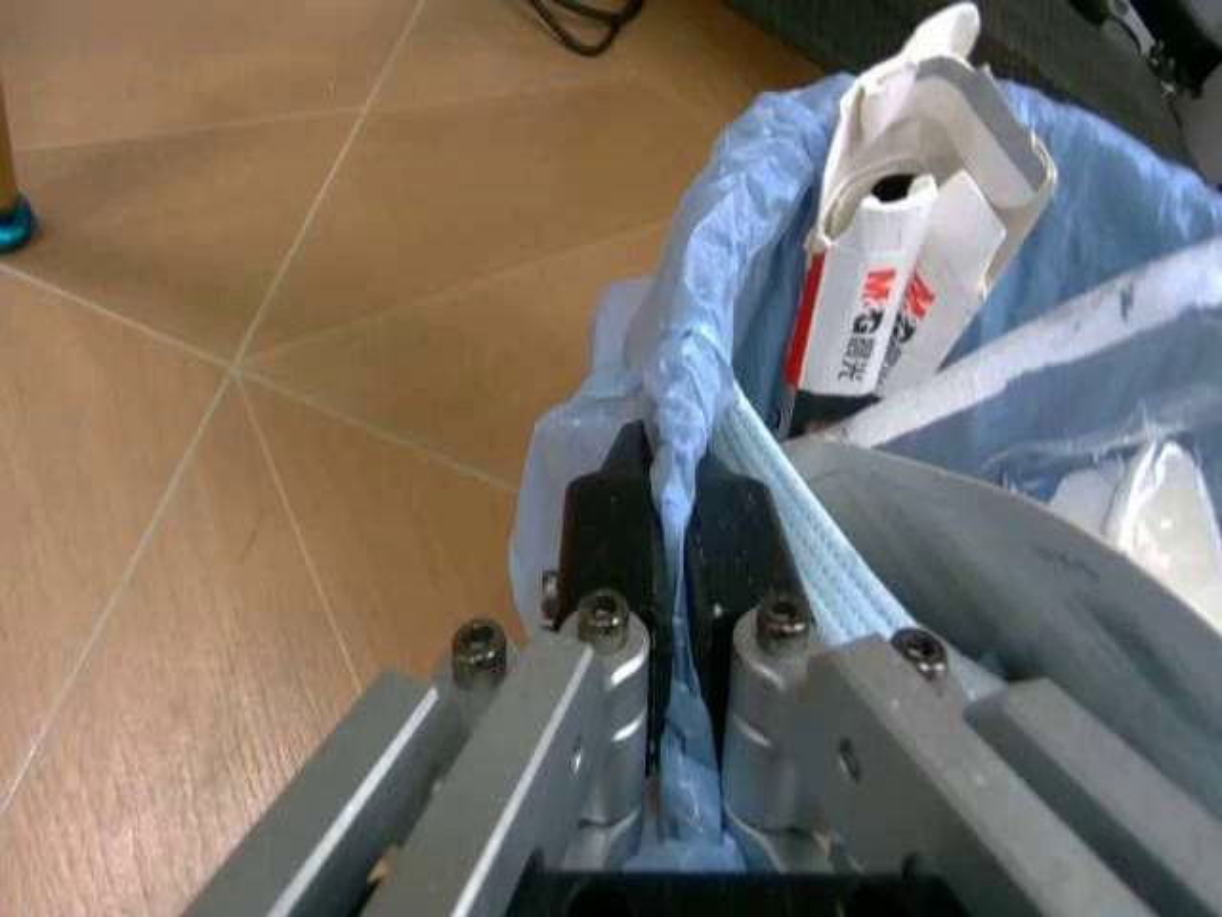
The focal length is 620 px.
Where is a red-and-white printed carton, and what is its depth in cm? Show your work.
Position in the image: (898, 247)
Endpoints: (820, 189), (1024, 239)
Size in the image = √((1024 - 820)² + (239 - 189)²) = 210 px
Real size ≈ 4.5 cm
Depth = focal length · real size / size in the image = 620 · 4.5 / 210 = 13.3 cm
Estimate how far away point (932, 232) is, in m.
0.134
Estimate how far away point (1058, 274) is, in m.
0.160
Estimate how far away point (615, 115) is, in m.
0.583
